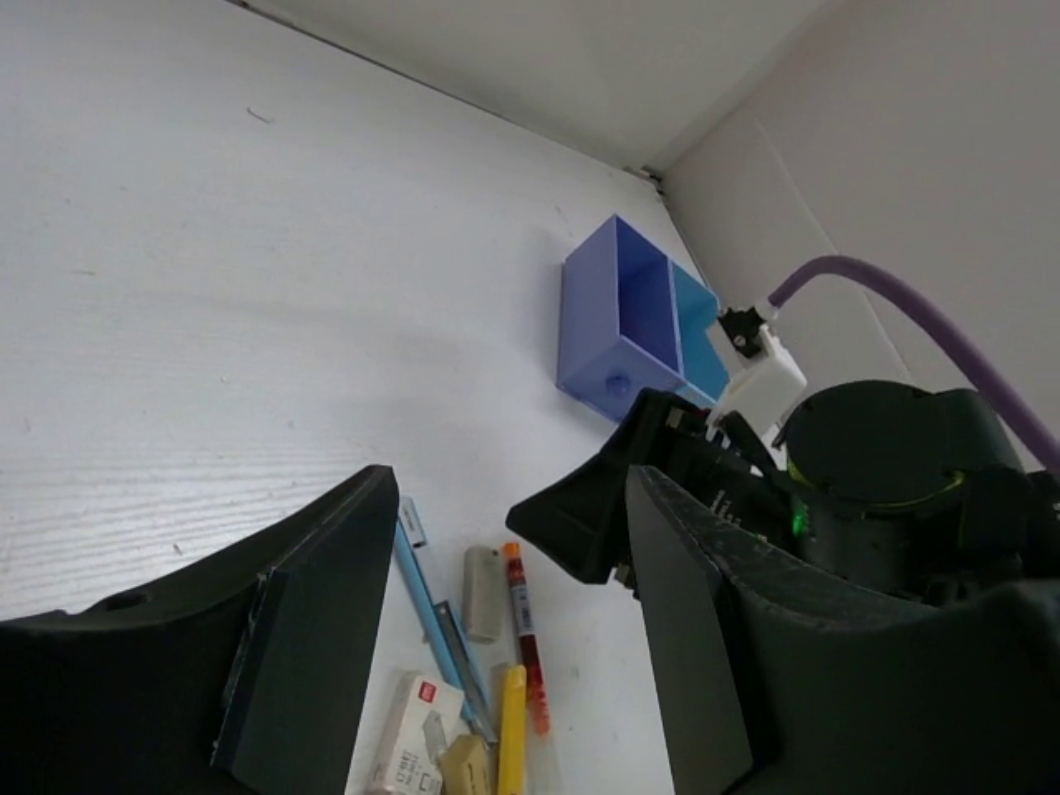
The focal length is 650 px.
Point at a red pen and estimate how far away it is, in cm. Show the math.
Location: (514, 555)
Opposite edges: (511, 544), (543, 734)
Size in the image = √((543 − 511)² + (734 − 544)²) = 193 px
Actual size ≈ 10.8 cm
Distance = focal length × actual size ÷ size in the image = 650 × 10.8 ÷ 193 = 36.4 cm
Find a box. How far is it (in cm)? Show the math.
Location: (421, 729)
Opposite edges: (385, 730), (444, 748)
Size in the image = √((444 − 385)² + (748 − 730)²) = 62 px
Actual size ≈ 2.9 cm
Distance = focal length × actual size ÷ size in the image = 650 × 2.9 ÷ 62 = 30.4 cm
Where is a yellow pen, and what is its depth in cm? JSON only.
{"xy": [514, 719], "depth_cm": 34.5}
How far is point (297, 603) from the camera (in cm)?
8.8
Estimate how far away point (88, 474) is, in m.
0.27
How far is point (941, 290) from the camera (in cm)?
71.6
